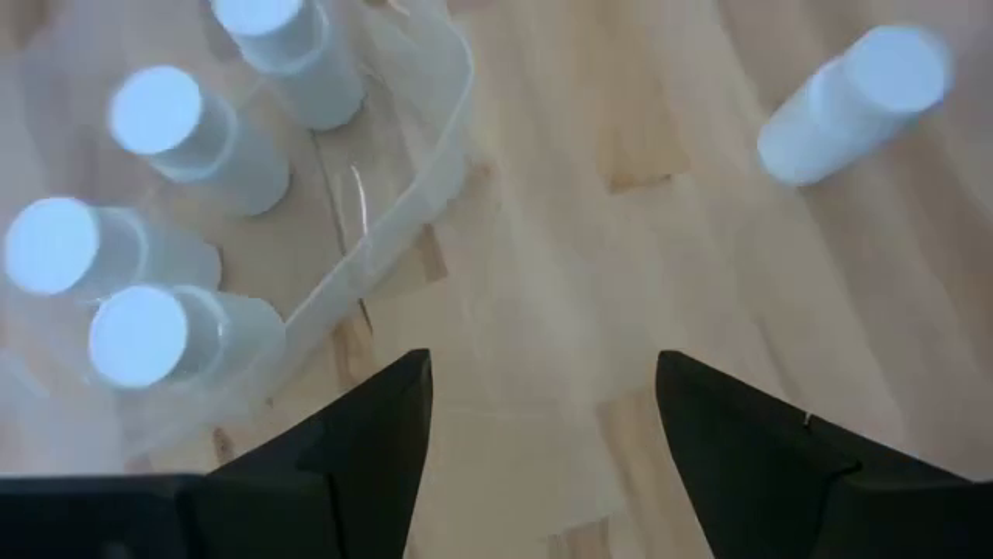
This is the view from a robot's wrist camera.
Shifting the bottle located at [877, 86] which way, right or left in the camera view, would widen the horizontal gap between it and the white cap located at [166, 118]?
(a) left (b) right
b
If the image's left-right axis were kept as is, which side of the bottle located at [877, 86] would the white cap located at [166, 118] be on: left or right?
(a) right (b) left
b
